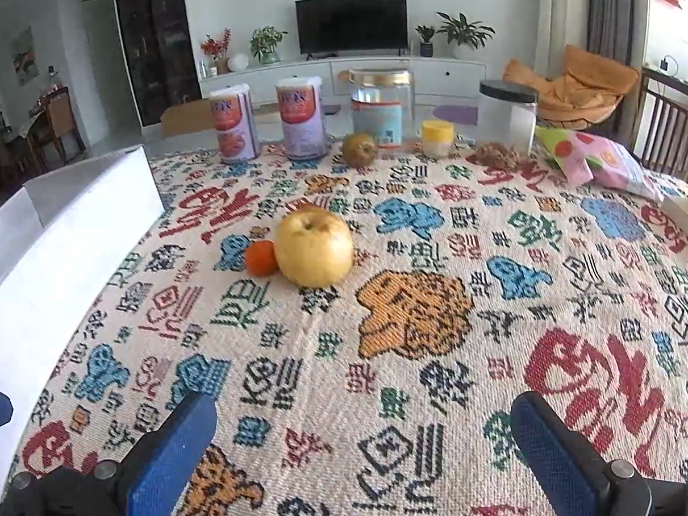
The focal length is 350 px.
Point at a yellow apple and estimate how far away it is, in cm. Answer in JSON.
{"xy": [315, 246], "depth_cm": 25.5}
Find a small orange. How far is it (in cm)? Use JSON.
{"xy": [261, 258], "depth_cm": 29.0}
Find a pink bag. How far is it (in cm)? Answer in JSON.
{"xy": [597, 158], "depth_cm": 37.3}
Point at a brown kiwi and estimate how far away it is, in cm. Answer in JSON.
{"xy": [359, 148], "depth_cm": 42.5}
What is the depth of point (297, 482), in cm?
17.5
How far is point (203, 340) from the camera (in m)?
0.252
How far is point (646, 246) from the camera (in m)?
0.304
